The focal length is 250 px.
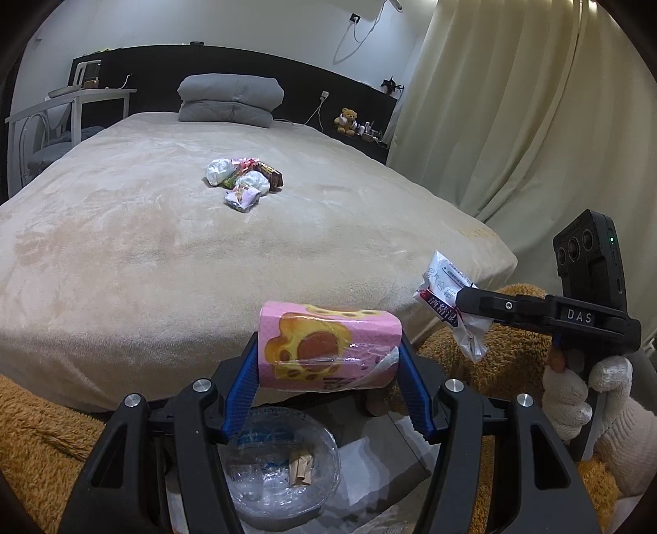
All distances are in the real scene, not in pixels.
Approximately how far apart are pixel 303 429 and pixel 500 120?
5.779 feet

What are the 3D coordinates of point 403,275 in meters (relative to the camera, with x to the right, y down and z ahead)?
(0.115, 0.003, 0.384)

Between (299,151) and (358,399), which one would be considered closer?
(358,399)

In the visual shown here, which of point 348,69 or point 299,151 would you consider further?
point 348,69

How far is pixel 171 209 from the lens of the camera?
11.61 inches

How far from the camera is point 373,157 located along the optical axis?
7.000 ft

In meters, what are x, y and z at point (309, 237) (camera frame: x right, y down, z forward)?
(-0.029, -0.051, 0.355)

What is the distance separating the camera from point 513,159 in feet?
3.27

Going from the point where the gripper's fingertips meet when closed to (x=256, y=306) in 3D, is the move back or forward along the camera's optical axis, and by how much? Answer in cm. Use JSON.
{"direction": "forward", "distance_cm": 12.4}

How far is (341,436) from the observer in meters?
0.57

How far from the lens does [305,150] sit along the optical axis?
2.897 ft

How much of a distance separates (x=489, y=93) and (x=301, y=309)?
1.88 m

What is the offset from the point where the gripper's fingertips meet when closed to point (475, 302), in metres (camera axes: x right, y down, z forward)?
(0.104, -0.014, 0.027)

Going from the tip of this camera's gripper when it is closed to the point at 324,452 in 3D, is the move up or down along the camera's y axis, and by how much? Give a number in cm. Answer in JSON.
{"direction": "down", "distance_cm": 34.0}

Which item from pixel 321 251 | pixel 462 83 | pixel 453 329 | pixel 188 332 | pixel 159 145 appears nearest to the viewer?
pixel 453 329

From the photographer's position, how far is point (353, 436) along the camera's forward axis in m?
0.58

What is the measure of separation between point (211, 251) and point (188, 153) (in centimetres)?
43.5

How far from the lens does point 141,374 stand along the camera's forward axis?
0.620ft

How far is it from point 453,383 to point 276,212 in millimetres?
340

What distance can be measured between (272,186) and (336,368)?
422 millimetres

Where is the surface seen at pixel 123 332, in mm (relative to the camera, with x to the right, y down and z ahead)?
(-189, 53, 171)

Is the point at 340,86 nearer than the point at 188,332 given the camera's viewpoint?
No

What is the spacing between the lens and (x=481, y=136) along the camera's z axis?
1.23 m

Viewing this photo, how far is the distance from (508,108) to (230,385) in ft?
5.73

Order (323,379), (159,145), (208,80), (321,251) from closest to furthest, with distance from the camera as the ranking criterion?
(323,379), (321,251), (159,145), (208,80)

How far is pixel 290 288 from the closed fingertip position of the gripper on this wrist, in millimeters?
162

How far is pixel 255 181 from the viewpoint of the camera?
0.40 metres
